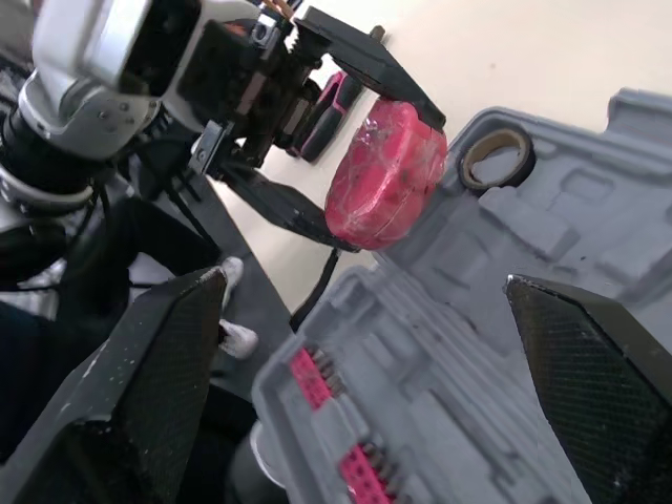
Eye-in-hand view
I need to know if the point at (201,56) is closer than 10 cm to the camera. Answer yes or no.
No
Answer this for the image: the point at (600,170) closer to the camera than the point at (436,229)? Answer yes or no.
Yes
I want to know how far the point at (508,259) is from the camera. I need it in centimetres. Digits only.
21.2
